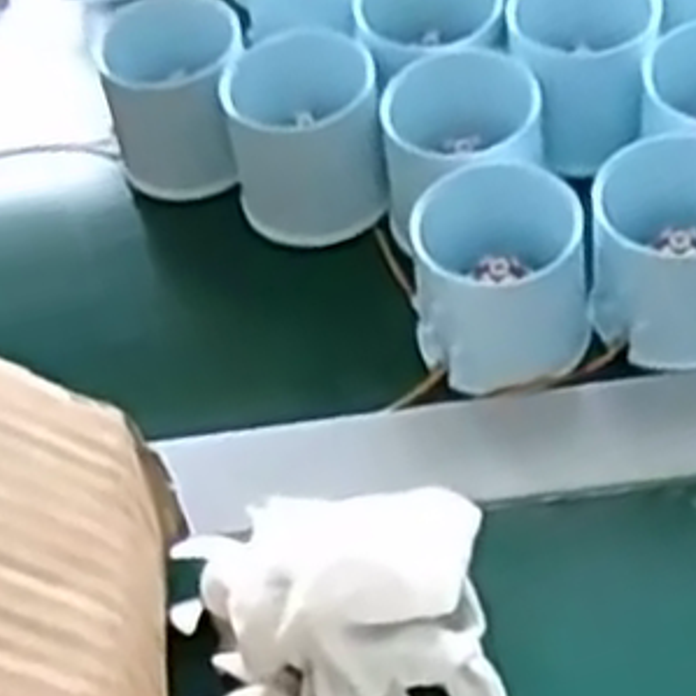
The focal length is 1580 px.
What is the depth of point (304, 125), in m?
0.520
